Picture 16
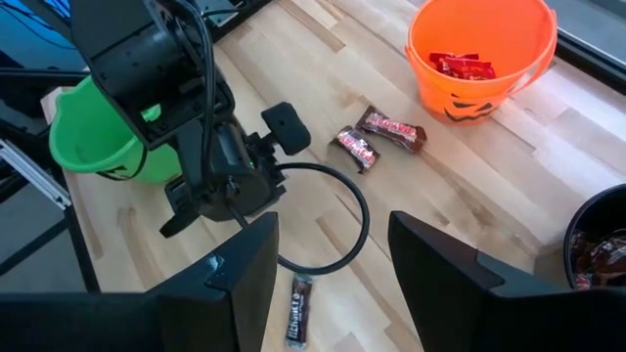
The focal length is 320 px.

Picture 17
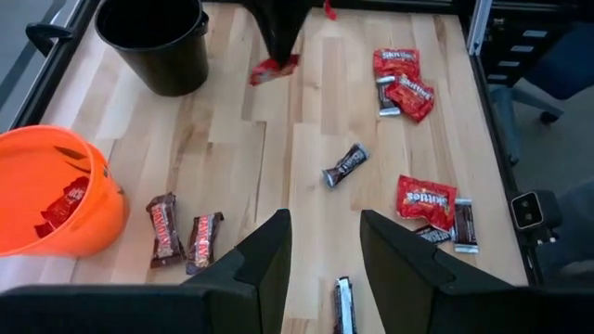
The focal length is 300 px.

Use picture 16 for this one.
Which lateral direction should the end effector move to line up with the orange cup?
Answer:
Right.
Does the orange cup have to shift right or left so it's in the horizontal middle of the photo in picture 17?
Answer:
Right.
